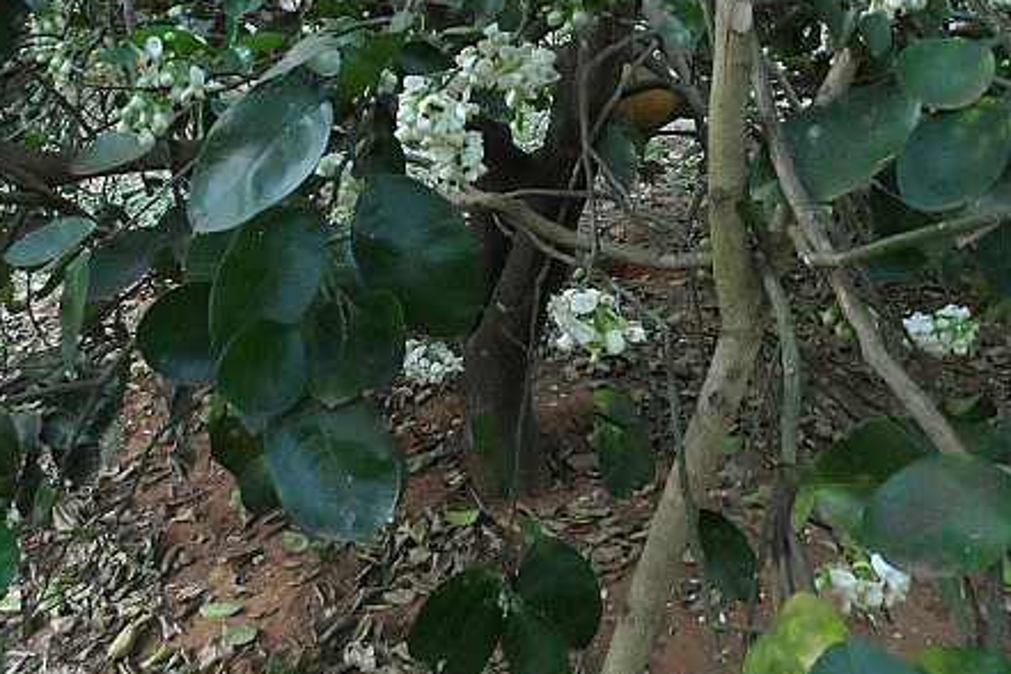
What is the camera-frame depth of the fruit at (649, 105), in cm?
190.0
